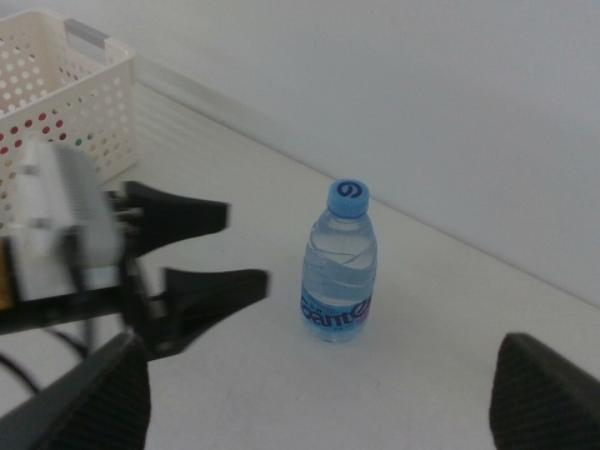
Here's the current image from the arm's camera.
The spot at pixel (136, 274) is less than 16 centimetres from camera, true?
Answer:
no
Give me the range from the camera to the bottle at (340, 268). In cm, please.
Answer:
about 45.1 centimetres
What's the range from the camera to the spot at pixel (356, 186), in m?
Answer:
about 0.417 metres
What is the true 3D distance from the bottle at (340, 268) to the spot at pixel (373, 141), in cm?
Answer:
about 23.3 centimetres
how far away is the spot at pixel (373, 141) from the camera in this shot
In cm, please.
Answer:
about 63.8 centimetres
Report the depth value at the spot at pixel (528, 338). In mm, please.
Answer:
about 114 millimetres
